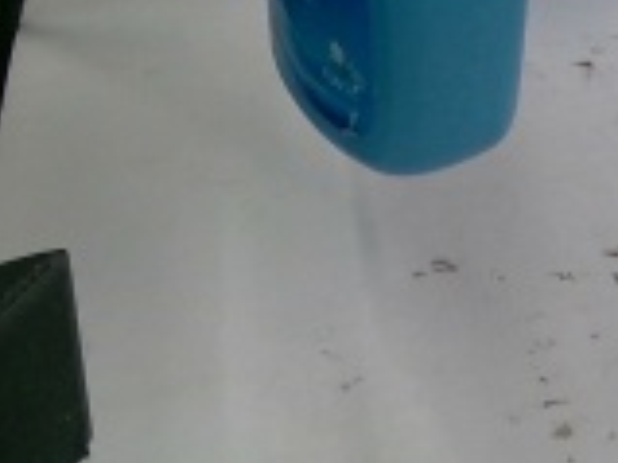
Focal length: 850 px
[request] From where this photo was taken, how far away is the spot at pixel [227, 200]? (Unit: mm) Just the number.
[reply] 325
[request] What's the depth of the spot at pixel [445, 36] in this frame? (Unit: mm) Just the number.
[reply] 172
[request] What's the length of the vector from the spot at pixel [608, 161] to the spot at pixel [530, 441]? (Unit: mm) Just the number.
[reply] 136
